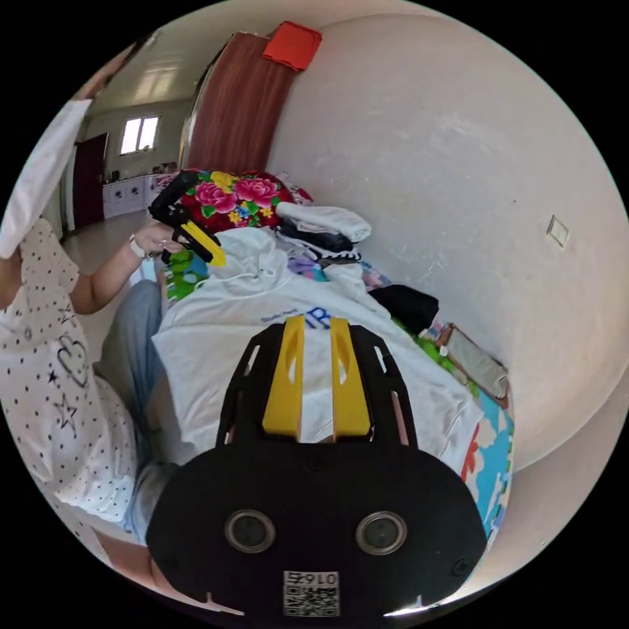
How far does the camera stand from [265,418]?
0.061m

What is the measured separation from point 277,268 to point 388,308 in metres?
0.435

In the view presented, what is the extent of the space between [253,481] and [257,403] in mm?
31

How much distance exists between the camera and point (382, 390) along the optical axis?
7.1cm

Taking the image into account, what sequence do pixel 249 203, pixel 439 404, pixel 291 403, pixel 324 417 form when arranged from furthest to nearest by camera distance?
pixel 249 203
pixel 439 404
pixel 324 417
pixel 291 403

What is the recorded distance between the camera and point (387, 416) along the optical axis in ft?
0.202

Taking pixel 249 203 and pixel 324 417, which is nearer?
pixel 324 417

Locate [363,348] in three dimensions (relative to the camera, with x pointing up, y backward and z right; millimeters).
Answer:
(-15, -91, 23)

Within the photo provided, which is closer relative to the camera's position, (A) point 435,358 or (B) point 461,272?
(A) point 435,358

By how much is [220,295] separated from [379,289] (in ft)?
2.060

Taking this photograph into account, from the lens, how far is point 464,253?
2.217 ft

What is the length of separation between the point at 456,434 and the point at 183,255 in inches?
41.61

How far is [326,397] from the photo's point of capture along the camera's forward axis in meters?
0.352

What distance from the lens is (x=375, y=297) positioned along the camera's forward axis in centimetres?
71.8

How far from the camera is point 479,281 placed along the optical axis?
0.662m

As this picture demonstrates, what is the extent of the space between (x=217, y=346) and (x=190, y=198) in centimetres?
79.4

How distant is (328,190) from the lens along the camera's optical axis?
103.6 cm

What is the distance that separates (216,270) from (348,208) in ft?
2.822

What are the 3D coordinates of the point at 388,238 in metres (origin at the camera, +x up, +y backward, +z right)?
(0.438, -0.910, 0.389)

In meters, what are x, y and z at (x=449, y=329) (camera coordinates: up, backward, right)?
(-0.050, -0.775, 0.651)

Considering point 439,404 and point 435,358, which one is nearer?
point 439,404

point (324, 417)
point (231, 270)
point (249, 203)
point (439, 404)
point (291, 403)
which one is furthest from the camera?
point (249, 203)

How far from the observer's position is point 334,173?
0.958 metres
